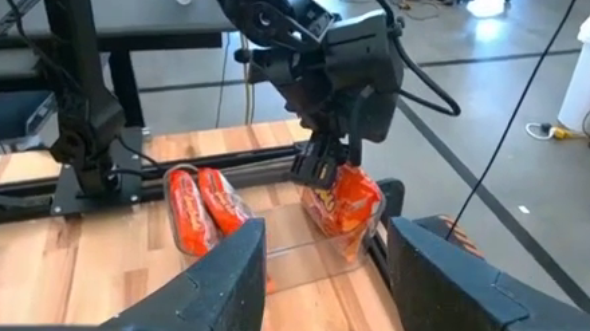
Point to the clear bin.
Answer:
(307, 252)

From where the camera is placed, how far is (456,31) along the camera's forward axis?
3.83 metres

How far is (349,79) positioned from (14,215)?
0.53 m

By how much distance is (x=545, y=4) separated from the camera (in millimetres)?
4529

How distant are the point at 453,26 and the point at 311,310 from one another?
399.6 cm

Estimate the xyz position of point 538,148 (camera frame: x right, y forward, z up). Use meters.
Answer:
(1.313, 2.340, 0.094)

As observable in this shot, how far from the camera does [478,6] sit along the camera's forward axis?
4457 millimetres

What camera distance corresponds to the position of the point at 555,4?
453.4cm

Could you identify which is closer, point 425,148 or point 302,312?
point 302,312

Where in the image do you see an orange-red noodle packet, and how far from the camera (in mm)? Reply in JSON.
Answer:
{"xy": [350, 203], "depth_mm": 550}

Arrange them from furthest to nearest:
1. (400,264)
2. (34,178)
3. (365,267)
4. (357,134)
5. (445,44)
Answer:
(445,44) → (34,178) → (365,267) → (357,134) → (400,264)

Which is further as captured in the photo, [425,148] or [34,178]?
[425,148]

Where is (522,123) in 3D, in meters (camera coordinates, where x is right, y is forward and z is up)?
(1.338, 2.553, 0.245)

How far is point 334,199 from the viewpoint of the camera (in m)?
0.57

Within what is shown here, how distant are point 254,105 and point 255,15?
219.1 cm

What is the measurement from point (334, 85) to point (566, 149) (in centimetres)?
236.3

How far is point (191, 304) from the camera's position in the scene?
0.06 m

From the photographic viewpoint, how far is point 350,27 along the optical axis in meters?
0.42

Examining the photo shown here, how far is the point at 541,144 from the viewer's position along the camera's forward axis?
2.38 metres
